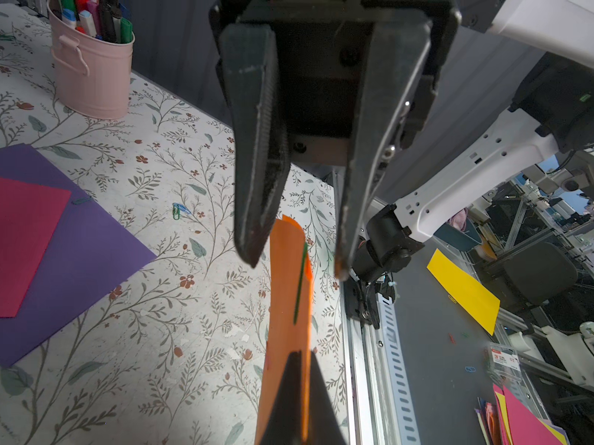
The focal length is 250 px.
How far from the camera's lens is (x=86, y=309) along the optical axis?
0.837 ft

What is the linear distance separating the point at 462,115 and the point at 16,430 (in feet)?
2.731

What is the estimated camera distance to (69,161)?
1.106ft

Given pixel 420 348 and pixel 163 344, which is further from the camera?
pixel 420 348

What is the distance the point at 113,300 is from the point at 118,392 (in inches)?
3.35

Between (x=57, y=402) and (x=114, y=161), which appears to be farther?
(x=114, y=161)

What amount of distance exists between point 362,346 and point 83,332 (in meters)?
0.370

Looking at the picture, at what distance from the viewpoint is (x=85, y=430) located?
0.209 meters

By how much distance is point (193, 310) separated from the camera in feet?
1.009

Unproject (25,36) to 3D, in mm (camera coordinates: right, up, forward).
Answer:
(-454, 292, 422)

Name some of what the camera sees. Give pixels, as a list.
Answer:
- green paperclip (300,284)

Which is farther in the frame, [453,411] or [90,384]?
[453,411]

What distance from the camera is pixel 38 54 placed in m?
0.412

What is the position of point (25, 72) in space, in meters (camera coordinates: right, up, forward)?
(-0.409, 0.212, 0.380)

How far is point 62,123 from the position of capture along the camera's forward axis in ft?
1.198

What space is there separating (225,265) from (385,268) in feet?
0.882

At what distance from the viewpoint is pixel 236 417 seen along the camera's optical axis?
267 mm

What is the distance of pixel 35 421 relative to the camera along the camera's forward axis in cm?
19.9
